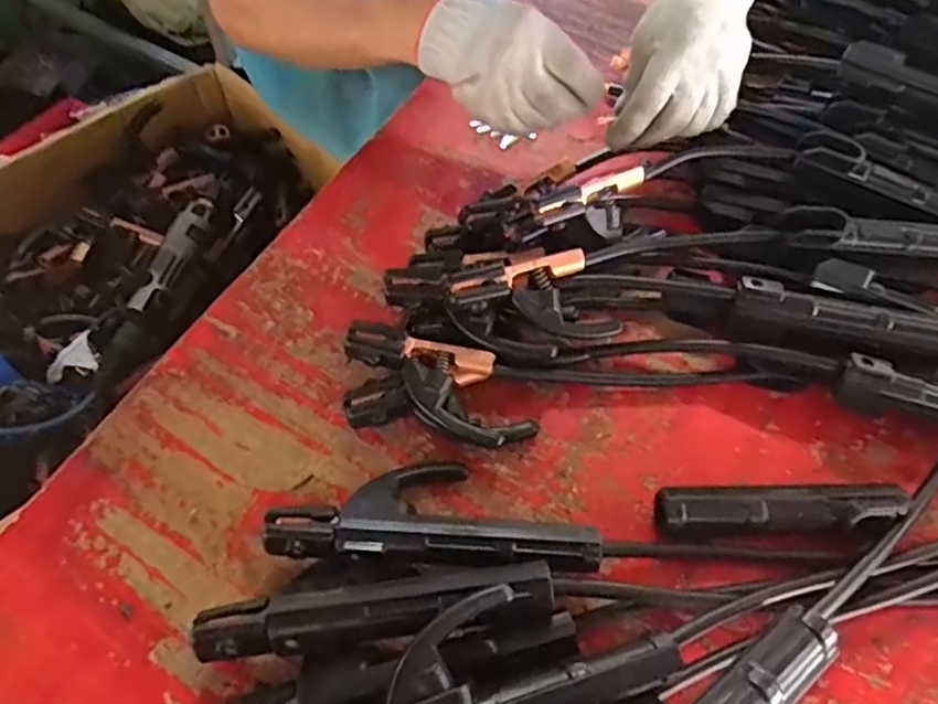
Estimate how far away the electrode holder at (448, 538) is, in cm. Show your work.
Endpoints: (265, 514), (599, 532)
Physical size: about 21.1 cm
Size in the image = sqrt((599 - 265)^2 + (532 - 514)^2) = 334 px
Focal length: about 660 px
Distance = focal length * physical size / size in the image = 660 * 21.1 / 334 = 41.7 cm
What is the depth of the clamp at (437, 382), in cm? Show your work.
Endpoints: (343, 398), (538, 427)
Physical size: about 13.7 cm
Size in the image = sqrt((538 - 343)^2 + (427 - 398)^2) = 197 px
Distance = focal length * physical size / size in the image = 660 * 13.7 / 197 = 45.9 cm
